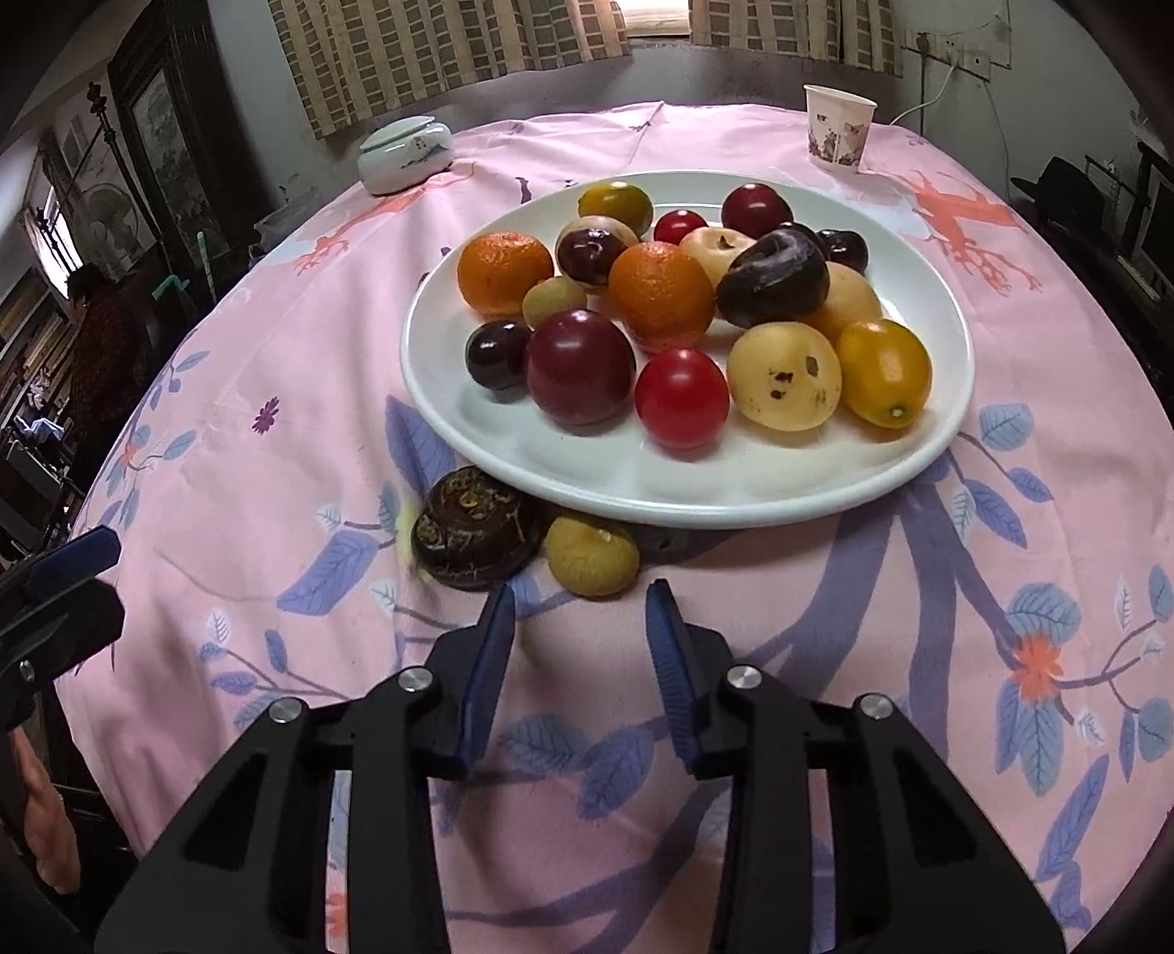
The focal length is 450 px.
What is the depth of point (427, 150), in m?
0.433
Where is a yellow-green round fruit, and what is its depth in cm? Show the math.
Position in the image: (593, 561)
Edges: (544, 543), (637, 574)
Apparent size = √((637 - 544)² + (574 - 543)²) = 98 px
Actual size ≈ 2.8 cm
Depth = focal length × actual size / apparent size = 450 × 2.8 / 98 = 12.9 cm
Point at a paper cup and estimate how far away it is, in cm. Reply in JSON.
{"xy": [825, 127], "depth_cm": 27.1}
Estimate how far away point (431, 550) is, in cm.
13.3
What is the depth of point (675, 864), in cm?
8.6
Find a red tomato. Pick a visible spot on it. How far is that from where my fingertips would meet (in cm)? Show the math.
Where the fingertips would meet: at (585, 604), depth ≈ 12.9 cm
Red tomato: at (682, 395), depth ≈ 13.3 cm
Forward = object depth - fingertip depth = 13.3 - 12.9 = 0.4 cm
Right of the fingertips ≈ 3.0 cm
Down from the fingertips ≈ -6.2 cm
Straight-line distance = √(forward² + right² + down²) = √(0.4² + 3.0² + (-6.2)²) = 6.9 cm
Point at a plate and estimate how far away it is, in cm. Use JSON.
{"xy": [756, 478], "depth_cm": 13.9}
